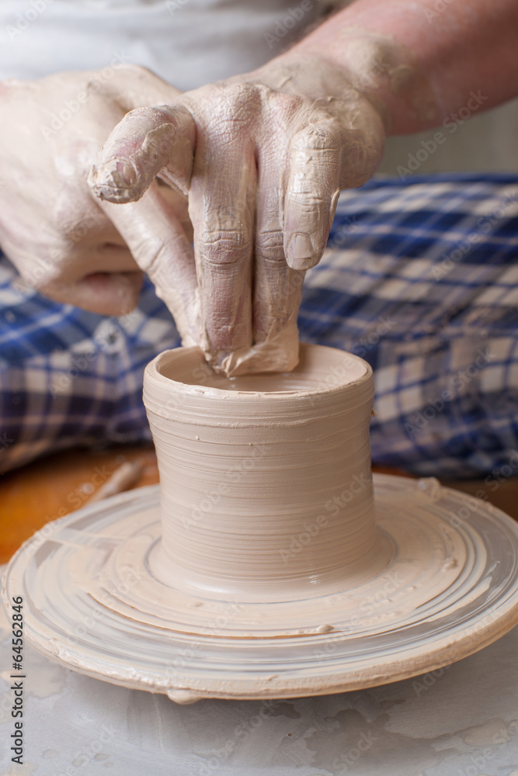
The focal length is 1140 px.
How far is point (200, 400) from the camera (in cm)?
45.1
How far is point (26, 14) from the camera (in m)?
0.674
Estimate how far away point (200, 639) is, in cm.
43.9
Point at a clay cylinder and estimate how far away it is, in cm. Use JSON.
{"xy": [262, 475], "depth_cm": 45.5}
